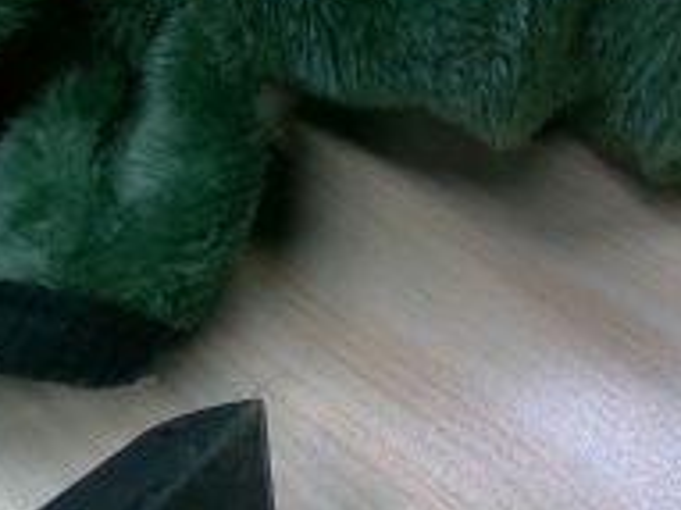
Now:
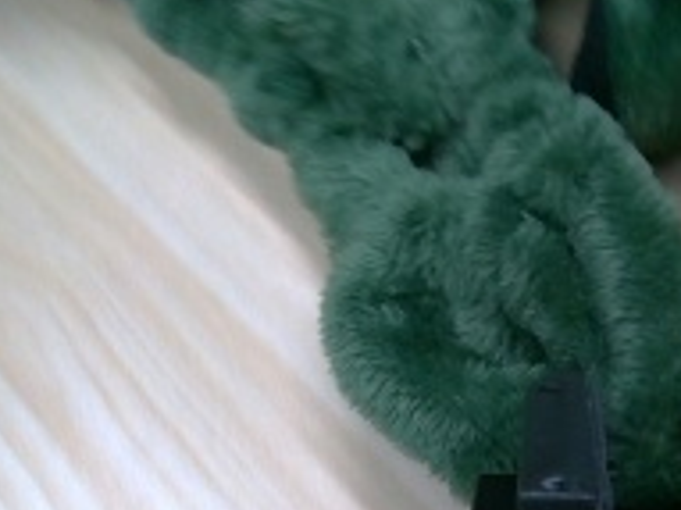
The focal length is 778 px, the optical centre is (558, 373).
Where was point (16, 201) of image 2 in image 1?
out of view
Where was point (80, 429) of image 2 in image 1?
out of view
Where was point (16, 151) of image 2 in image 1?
out of view
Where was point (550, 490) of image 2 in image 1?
on the gripper
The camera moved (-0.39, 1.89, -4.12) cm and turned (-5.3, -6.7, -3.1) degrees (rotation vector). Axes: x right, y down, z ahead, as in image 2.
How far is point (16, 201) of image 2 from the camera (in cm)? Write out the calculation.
In image 1: out of view, so can't triangulate
Depth by eye ≈ 16.9 cm
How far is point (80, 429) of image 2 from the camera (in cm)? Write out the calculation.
In image 1: out of view, so can't triangulate
Depth by eye ≈ 14.5 cm
